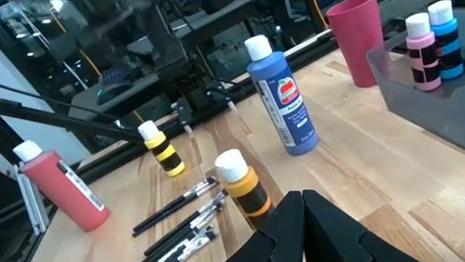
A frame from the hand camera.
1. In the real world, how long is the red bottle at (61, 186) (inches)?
Approx. 6.5 inches
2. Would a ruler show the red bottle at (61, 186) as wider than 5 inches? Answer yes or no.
No
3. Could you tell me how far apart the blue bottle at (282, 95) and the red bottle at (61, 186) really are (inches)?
Approx. 14.2 inches
